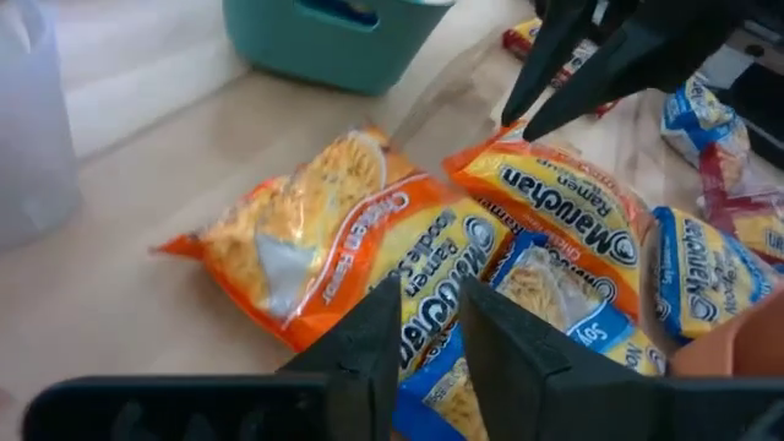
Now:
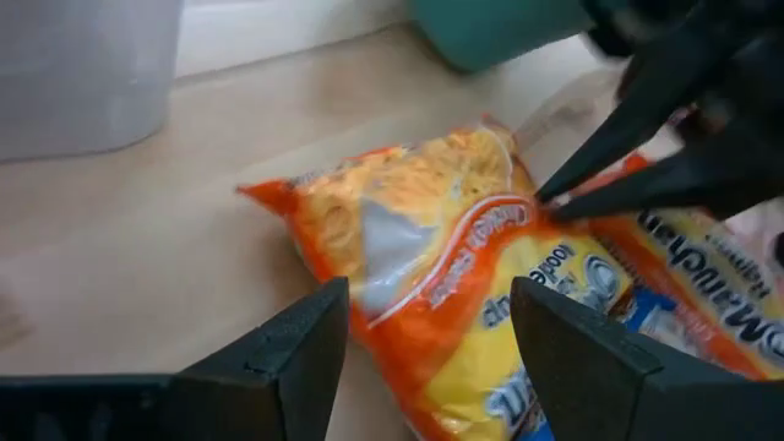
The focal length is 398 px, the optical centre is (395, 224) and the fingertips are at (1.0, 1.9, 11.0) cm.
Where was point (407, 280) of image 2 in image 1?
[302, 286]
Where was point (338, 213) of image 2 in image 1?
[238, 248]
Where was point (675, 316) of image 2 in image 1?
[548, 247]
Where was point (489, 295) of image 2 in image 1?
[370, 281]
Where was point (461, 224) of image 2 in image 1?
[340, 232]
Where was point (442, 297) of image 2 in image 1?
[333, 291]
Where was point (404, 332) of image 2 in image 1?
[308, 325]
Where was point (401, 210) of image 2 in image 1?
[285, 238]
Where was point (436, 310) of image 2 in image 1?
[330, 303]
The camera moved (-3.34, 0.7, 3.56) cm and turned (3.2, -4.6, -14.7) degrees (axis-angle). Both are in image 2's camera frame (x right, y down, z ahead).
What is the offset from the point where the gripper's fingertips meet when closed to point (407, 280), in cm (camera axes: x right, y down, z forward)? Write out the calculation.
Match in image 1: (302, 286)
Lens distortion: small
Without the rotation = (302, 286) rotated by (-3.2, 4.6, 14.7) degrees = (319, 286)
Parallax in x = 319 - 407 = -88 px
Pixels from centre = 319 - 395 = -76 px
Depth = (focal length × move right - pixels from centre × move ahead) / parallax = (398 × (-3.34) - (-76) × 3.56) / (-88) = (-1329.32 - (-270.56)) / (-88) = -1058.76 / (-88) = 12.0 cm
Right of the camera = (x - centre x) × depth / focal length = (407 - 395) × 12.0 / 398 = 0.4 cm
Down from the camera = (y - centre y) × depth / focal length = (280 - 224) × 12.0 / 398 = 1.7 cm
Offset = (right, down, depth) - fingertips = (0.4, 1.7, 12.0) - (1.0, 1.9, 11.0) = (-0.6, -0.2, 1.0) cm
Is that point where the fingertips would close? maybe
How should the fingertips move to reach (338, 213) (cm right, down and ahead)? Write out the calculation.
Match in image 1: (238, 248)
Lens distortion: small
Without the rotation = (238, 248) rotated by (-3.2, 4.6, 14.7) degrees = (270, 234)
Parallax in x = 270 - 338 = -68 px
Pixels from centre = 270 - 395 = -125 px
Depth = (focal length × move right - pixels from centre × move ahead) / parallax = (398 × (-3.34) - (-125) × 3.56) / (-68) = (-1329.32 - (-445)) / (-68) = -884.32 / (-68) = 13.0 cm
Right of the camera = (x - centre x) × depth / focal length = (338 - 395) × 13.0 / 398 = -1.9 cm
Down from the camera = (y - centre y) × depth / focal length = (213 - 224) × 13.0 / 398 = -0.4 cm
Offset = (right, down, depth) - fingertips = (-1.9, -0.4, 13.0) - (1.0, 1.9, 11.0) = (-2.9, -2.3, 2.0) cm
Is that point where the fingertips would close? no
